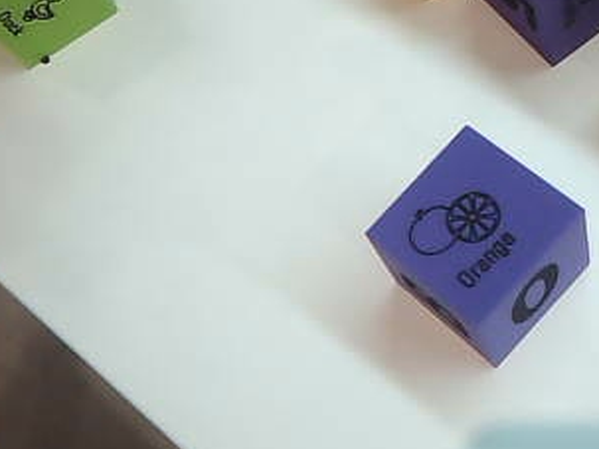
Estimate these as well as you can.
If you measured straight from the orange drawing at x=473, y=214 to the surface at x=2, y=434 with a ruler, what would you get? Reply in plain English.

distance from the orange drawing at x=473, y=214 to the surface at x=2, y=434 is roughly 1119 millimeters

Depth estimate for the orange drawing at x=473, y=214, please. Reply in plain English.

The scene depth at the orange drawing at x=473, y=214 is 291 millimeters.

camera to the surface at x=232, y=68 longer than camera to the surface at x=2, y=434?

no

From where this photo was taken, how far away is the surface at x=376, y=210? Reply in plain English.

The distance from the camera to the surface at x=376, y=210 is 360 millimeters.

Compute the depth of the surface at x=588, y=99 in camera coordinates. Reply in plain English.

Looking through the camera, the surface at x=588, y=99 is about 347 millimeters away.

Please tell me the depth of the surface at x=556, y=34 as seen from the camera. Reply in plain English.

Along the camera's viewing axis, the surface at x=556, y=34 is 339 millimeters out.

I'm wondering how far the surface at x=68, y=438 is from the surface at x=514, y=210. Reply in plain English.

Straight-line distance, the surface at x=514, y=210 to the surface at x=68, y=438: 1059 millimeters.

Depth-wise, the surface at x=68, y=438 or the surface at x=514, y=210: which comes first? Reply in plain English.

Of the surface at x=68, y=438 and the surface at x=514, y=210, the shallower in depth is the surface at x=514, y=210.

